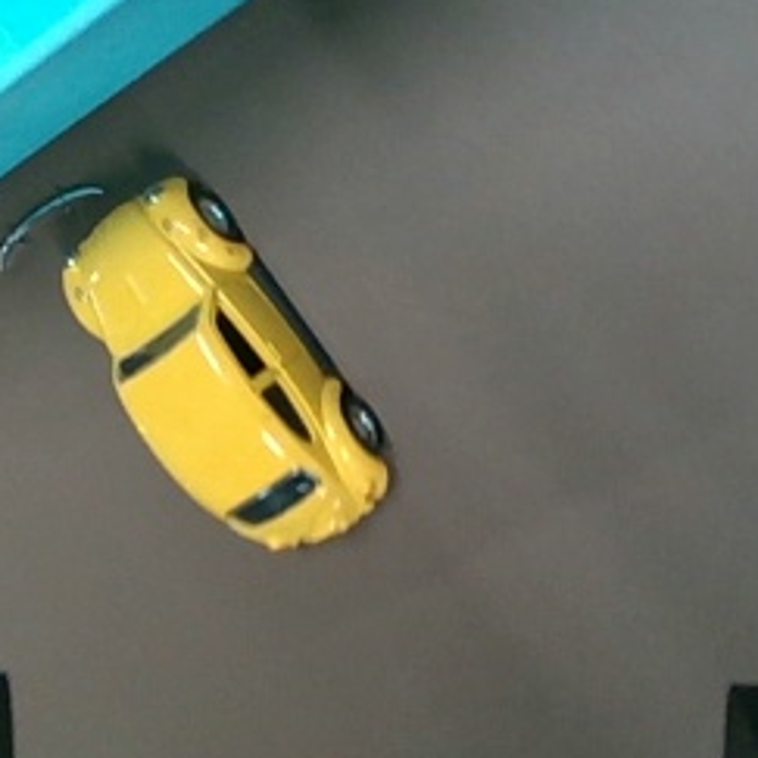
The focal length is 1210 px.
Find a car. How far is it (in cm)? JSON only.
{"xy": [232, 388], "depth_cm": 30.3}
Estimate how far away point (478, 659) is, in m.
0.34
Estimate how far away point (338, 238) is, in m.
0.32
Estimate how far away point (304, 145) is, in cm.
31.9
